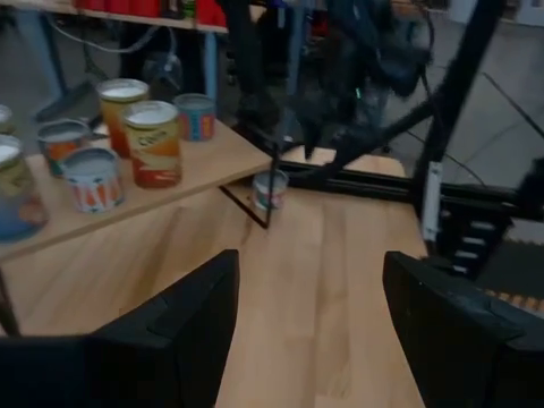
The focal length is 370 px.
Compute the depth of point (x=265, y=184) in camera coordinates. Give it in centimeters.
The camera is 69.7 cm from point (x=265, y=184).
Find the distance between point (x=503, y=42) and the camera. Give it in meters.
Its depth is about 4.990 m.
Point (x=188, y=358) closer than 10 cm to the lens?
yes
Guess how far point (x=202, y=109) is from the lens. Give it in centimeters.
About 60.4 cm.
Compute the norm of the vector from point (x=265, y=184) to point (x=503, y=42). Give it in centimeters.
approx 582.9 cm
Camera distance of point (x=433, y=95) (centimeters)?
The depth is 64.8 cm.
